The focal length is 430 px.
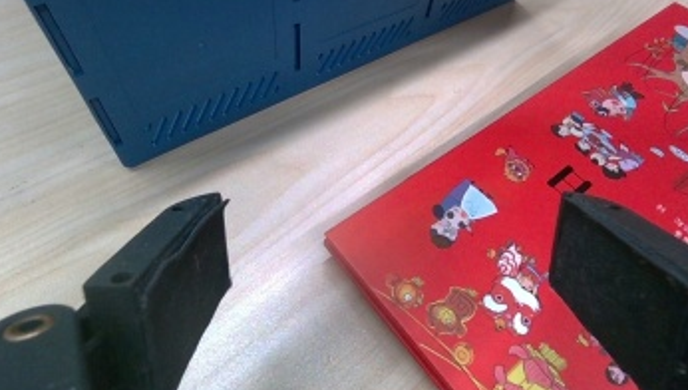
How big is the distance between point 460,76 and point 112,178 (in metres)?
0.180

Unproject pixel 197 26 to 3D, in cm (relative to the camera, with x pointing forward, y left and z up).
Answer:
(15.5, 5.3, 6.1)

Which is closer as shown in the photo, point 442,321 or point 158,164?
point 442,321

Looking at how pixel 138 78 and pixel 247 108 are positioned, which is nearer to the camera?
pixel 138 78

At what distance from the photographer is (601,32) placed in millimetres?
269

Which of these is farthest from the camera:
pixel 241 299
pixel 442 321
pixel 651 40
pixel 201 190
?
pixel 651 40

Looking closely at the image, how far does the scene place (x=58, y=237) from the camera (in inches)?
6.61

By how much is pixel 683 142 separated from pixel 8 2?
346 mm

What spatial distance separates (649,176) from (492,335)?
10.0 cm

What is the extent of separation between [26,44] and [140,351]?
0.228 metres

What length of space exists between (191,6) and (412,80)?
0.122 meters

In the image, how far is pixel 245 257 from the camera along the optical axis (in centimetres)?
16.9

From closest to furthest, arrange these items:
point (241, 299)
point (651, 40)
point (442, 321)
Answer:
1. point (442, 321)
2. point (241, 299)
3. point (651, 40)

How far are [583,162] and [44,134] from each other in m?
0.233

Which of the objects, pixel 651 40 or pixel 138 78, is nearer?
pixel 138 78

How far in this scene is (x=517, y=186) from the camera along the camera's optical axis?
169 mm

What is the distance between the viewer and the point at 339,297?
0.164 meters

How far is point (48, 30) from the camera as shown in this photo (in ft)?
0.417

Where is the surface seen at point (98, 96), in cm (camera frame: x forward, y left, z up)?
(15.2, 8.7, 3.5)

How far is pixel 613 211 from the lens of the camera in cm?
8.4

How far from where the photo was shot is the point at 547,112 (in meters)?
0.190

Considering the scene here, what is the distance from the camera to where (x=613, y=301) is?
0.078 metres

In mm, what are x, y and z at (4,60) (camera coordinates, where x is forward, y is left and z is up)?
(213, 168, 67)
